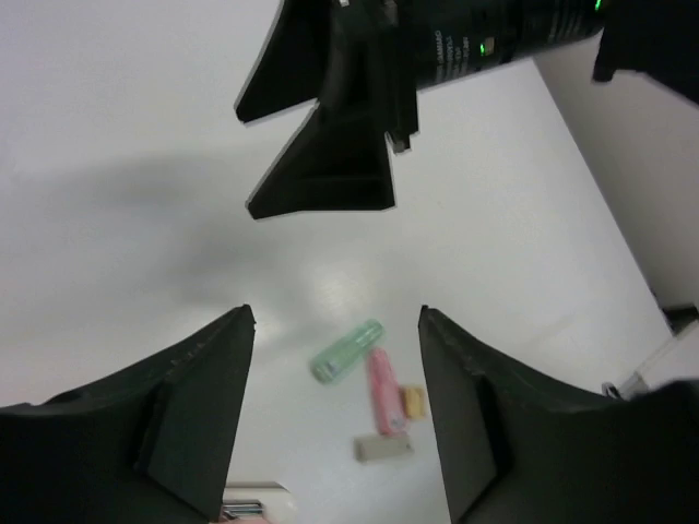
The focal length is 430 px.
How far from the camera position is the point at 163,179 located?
1.356ft

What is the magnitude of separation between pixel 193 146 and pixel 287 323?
0.205 metres

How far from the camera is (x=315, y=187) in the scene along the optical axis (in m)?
0.231

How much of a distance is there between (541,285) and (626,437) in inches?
22.99

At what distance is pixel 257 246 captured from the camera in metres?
0.431

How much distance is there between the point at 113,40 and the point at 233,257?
26.1 cm

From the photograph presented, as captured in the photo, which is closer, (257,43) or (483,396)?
(483,396)

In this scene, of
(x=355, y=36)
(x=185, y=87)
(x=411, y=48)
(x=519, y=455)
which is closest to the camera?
(x=519, y=455)

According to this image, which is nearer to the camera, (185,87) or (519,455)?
(519,455)

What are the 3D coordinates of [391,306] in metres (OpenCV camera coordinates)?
(0.042, 0.048, 0.473)

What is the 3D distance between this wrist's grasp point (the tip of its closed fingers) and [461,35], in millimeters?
146

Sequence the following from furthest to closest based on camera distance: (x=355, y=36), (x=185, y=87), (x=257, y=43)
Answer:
(x=257, y=43) → (x=185, y=87) → (x=355, y=36)

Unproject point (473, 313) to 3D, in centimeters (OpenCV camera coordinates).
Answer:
(14.5, 6.2, 51.7)

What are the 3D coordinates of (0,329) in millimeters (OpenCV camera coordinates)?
(-272, 51, 326)

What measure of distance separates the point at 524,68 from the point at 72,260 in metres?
0.732

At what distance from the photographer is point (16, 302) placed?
33.5cm

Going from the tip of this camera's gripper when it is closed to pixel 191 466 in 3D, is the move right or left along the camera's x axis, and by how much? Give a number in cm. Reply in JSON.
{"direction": "left", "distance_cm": 2.9}

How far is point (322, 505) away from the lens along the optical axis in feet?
1.250

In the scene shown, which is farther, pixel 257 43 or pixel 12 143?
pixel 257 43

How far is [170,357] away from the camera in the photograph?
9.7 cm

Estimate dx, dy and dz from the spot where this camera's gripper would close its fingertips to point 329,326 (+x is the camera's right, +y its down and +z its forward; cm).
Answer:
(-1.8, 4.7, 28.6)

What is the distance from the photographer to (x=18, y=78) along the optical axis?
389 mm

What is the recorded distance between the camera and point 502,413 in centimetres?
6.9

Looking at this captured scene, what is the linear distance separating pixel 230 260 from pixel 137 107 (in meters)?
0.182

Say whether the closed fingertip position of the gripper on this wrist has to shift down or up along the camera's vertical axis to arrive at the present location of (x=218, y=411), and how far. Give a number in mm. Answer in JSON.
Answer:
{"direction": "down", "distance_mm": 21}

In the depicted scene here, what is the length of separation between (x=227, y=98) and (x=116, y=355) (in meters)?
0.290

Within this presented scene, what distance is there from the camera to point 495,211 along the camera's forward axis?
1.926 ft
